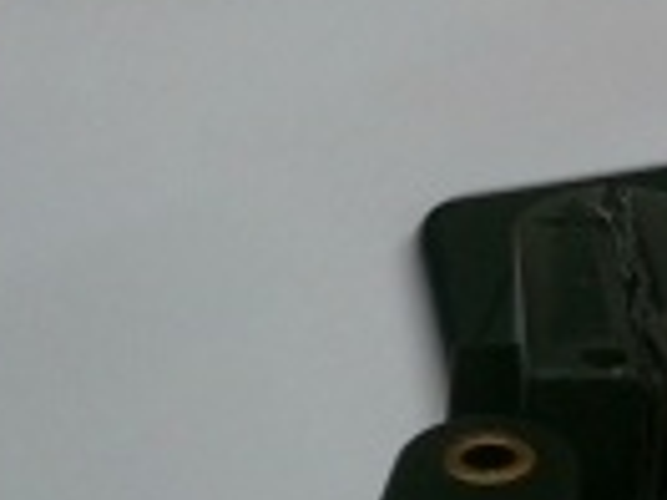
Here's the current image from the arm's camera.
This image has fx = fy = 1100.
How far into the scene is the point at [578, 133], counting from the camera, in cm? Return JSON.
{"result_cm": 28.1}

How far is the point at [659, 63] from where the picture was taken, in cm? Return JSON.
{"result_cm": 29.6}

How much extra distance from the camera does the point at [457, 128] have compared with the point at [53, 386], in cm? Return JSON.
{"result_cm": 4.1}

